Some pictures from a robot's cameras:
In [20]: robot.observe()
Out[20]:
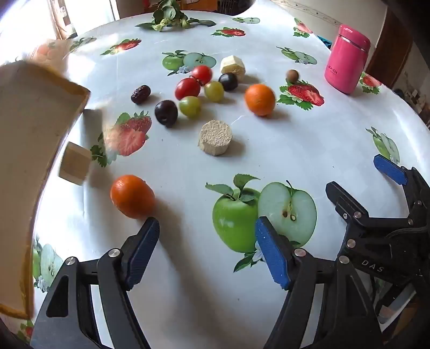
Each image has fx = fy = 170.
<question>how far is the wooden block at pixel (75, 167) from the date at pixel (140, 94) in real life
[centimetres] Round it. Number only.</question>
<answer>13</answer>
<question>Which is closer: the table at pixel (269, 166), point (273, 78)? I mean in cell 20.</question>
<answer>table at pixel (269, 166)</answer>
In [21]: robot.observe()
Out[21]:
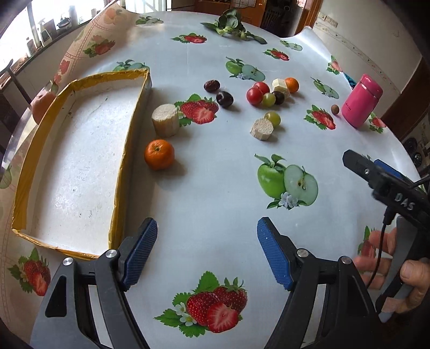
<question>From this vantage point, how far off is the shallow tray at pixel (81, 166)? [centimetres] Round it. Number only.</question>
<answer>19</answer>
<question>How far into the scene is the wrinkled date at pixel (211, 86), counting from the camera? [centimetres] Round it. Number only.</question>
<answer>26</answer>
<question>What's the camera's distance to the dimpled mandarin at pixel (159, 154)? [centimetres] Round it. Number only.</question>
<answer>18</answer>
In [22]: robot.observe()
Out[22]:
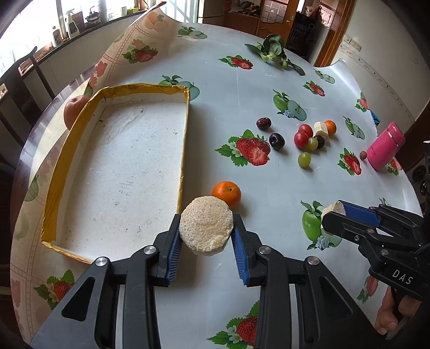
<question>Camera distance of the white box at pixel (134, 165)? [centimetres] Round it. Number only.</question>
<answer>23</answer>
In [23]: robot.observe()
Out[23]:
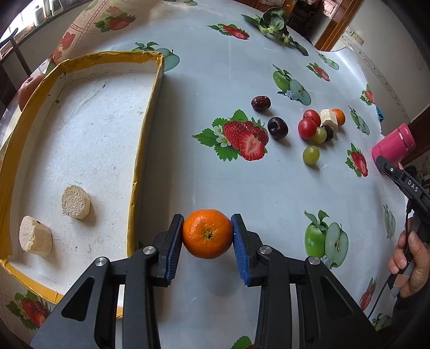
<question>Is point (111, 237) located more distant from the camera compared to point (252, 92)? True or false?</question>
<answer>False</answer>
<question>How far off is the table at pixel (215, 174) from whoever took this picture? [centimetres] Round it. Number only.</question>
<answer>17</answer>
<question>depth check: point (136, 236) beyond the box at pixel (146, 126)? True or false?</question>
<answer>False</answer>
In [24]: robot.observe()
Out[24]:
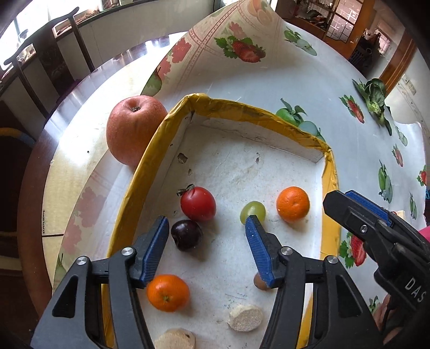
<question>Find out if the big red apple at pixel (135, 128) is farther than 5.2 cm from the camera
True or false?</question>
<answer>True</answer>
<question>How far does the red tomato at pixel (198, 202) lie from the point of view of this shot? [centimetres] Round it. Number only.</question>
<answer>14</answer>
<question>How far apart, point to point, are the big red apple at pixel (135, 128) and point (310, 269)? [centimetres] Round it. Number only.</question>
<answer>16</answer>
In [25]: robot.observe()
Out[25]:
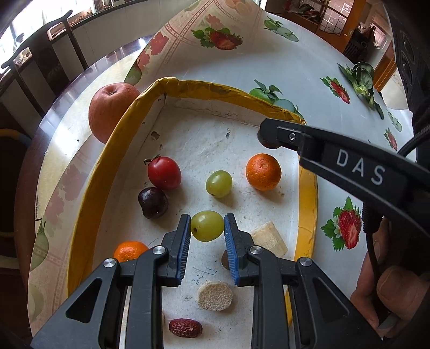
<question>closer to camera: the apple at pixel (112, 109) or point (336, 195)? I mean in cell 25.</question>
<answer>apple at pixel (112, 109)</answer>
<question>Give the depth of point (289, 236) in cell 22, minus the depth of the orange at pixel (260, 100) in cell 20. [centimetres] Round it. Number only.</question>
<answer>4</answer>
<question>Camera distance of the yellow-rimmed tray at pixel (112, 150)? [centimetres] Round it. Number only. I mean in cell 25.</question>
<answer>13</answer>
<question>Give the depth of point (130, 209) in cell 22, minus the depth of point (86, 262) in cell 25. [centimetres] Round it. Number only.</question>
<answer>9</answer>
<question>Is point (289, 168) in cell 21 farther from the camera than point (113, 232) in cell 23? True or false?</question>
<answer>True</answer>
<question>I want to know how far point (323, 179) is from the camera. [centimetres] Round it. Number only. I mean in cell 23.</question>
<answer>19</answer>
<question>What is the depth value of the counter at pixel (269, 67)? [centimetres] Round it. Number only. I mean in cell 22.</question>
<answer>37</answer>
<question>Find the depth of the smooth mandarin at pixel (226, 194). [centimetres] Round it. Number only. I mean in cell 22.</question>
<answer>19</answer>
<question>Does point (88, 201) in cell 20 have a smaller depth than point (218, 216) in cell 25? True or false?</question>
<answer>False</answer>
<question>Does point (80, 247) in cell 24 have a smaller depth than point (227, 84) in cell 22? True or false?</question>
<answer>True</answer>
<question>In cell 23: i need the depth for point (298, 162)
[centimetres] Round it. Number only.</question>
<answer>19</answer>
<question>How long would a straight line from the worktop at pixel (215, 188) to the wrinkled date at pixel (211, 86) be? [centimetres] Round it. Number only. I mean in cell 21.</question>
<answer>19</answer>
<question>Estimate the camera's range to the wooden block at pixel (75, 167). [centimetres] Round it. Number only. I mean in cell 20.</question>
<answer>13</answer>
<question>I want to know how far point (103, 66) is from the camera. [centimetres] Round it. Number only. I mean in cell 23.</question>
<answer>17</answer>
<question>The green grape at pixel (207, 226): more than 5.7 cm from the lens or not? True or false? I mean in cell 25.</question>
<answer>True</answer>
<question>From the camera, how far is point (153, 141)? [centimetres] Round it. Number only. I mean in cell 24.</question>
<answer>13</answer>
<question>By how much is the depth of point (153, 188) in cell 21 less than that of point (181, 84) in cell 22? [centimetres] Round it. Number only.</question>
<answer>12</answer>
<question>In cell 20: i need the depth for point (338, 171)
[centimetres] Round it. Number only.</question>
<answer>13</answer>
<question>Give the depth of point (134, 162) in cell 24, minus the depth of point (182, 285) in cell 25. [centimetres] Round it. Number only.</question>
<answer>2</answer>
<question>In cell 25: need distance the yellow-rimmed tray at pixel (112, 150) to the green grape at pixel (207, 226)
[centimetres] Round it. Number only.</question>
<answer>10</answer>
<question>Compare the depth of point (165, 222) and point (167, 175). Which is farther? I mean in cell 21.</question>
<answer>point (167, 175)</answer>
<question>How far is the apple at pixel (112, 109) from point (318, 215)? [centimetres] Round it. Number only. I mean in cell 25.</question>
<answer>26</answer>
